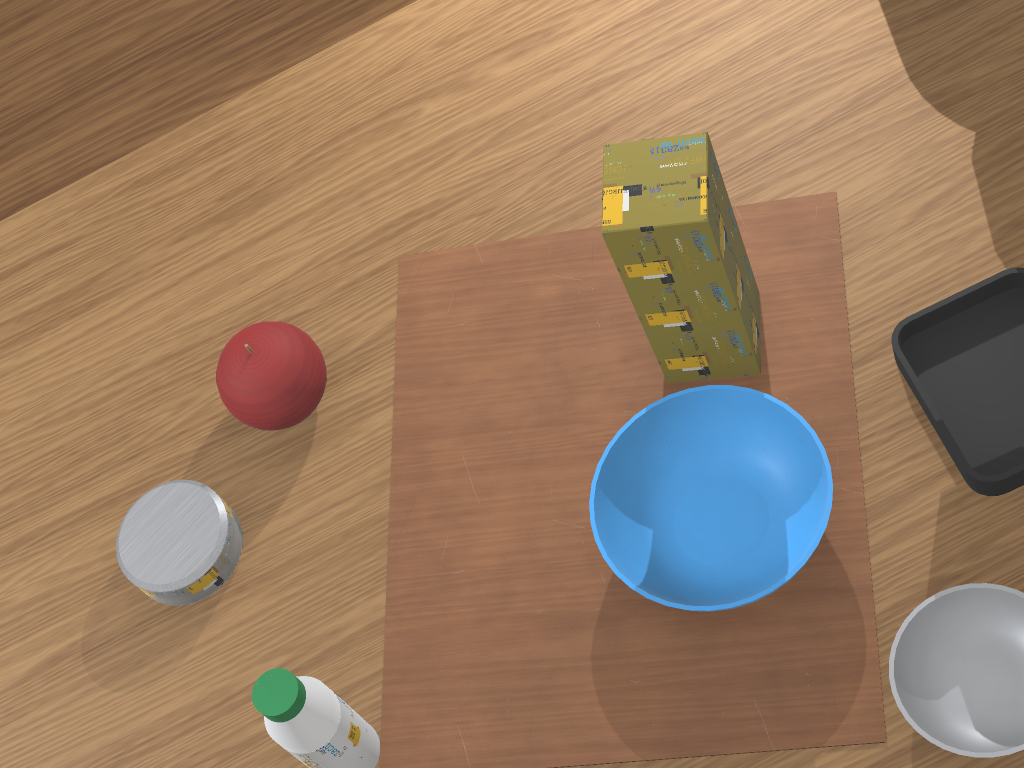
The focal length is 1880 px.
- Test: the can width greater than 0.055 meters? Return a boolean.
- True
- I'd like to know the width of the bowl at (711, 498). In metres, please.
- About 0.16 meters.
